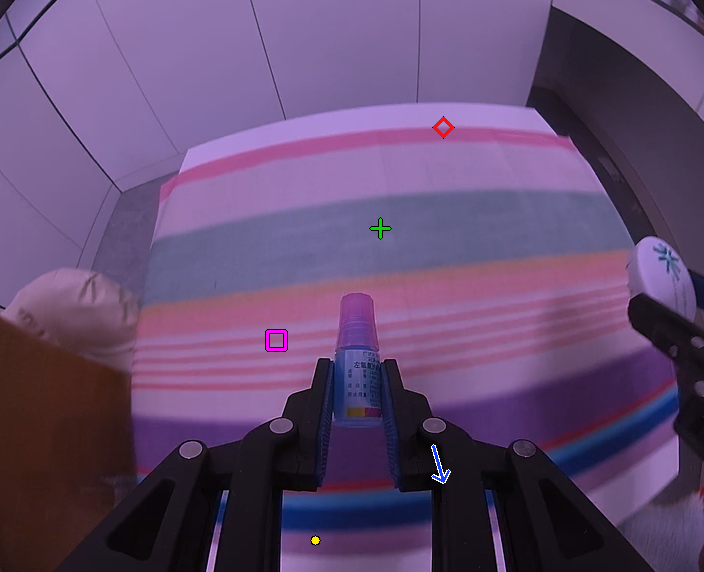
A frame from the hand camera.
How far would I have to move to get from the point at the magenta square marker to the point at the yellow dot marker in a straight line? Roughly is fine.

159 mm

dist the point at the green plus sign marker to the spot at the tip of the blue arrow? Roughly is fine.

229 mm

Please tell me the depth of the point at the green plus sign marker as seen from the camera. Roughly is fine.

263 mm

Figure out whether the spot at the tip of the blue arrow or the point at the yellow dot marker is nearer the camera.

the spot at the tip of the blue arrow

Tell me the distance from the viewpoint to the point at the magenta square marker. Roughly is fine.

226 mm

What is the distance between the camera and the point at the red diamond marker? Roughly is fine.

324 mm

